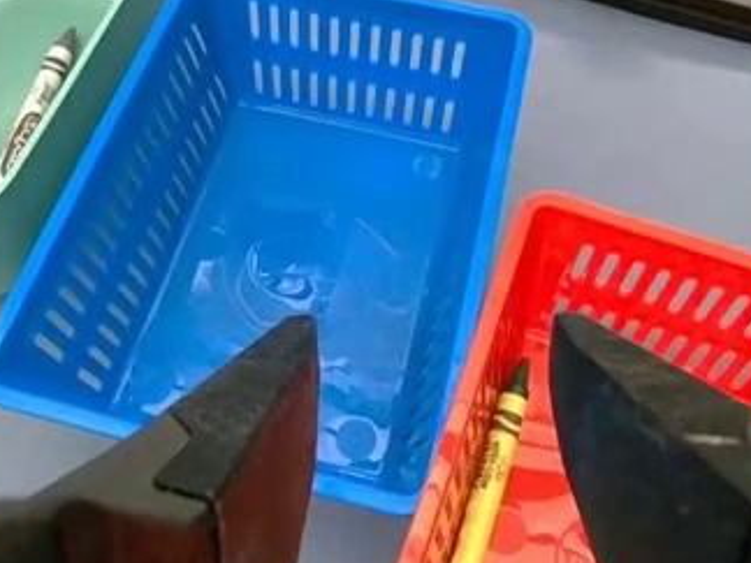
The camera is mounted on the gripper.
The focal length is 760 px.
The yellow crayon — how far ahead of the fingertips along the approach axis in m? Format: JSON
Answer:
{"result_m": 0.074}
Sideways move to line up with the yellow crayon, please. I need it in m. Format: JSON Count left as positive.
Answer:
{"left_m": -0.021}
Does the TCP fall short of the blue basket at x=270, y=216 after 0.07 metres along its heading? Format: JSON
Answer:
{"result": true}
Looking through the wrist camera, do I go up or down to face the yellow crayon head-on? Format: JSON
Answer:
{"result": "down"}
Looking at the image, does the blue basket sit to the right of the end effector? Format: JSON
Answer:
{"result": false}
